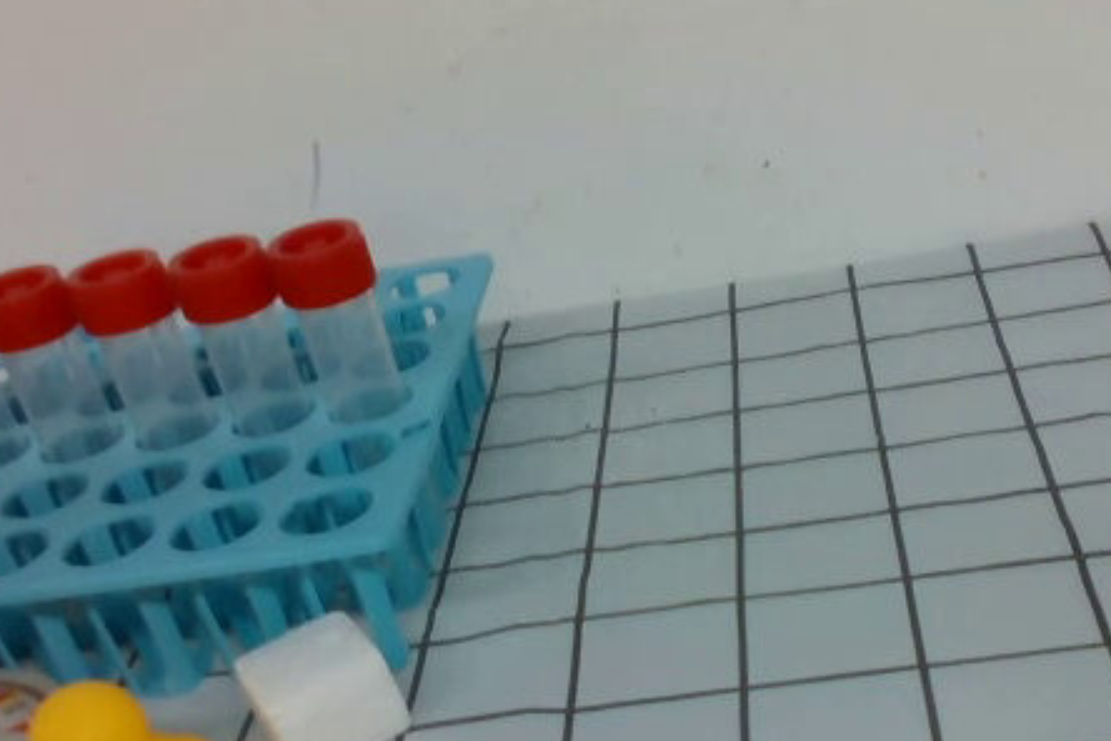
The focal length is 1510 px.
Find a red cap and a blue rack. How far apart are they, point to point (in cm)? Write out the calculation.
Red cap: pixel (324, 266), depth ≈ 37.5 cm
Blue rack: pixel (141, 567), depth ≈ 35.4 cm
Gap in the image plane ≈ 8.4 cm
Depth gap = 37.5 − 35.4 = 2.1 cm
Total distance = √(gap in the image plane² + depth gap²) = √(8.4² + 2.1²) = 8.7 cm
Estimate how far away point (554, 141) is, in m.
0.50
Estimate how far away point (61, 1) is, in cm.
47.6
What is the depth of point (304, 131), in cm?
49.9
